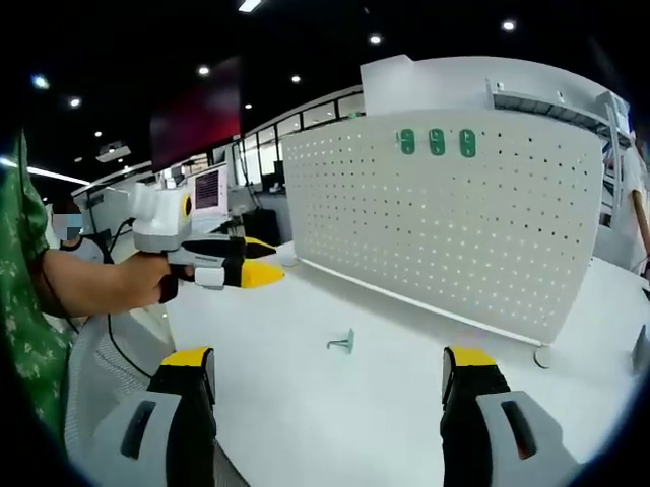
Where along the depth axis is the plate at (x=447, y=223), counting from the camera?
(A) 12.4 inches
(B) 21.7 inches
A

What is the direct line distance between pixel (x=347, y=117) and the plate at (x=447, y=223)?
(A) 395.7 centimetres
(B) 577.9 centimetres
A

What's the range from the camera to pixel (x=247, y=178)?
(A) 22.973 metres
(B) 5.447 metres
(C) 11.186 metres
B

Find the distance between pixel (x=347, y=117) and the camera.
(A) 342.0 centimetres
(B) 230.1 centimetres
A

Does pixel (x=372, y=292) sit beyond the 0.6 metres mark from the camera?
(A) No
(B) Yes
A

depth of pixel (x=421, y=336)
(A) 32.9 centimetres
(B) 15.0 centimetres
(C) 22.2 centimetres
A

